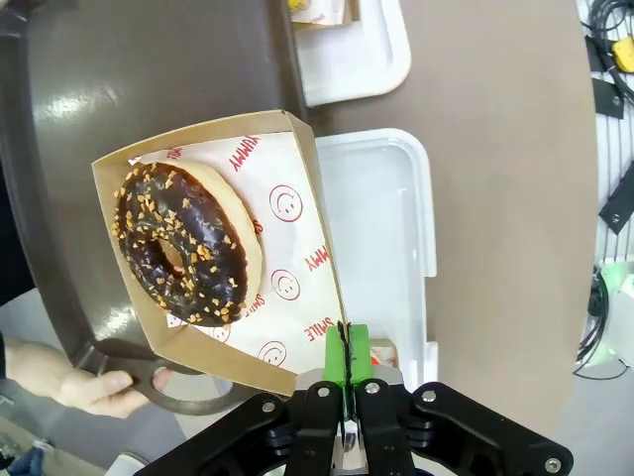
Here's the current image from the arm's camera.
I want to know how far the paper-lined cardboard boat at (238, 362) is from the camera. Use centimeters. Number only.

19.4

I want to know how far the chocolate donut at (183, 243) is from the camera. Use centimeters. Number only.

14.9

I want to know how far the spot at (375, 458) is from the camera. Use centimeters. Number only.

7.3

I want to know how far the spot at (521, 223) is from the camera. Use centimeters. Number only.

40.7

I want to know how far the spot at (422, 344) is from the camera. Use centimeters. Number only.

46.2

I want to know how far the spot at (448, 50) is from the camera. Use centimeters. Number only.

35.9

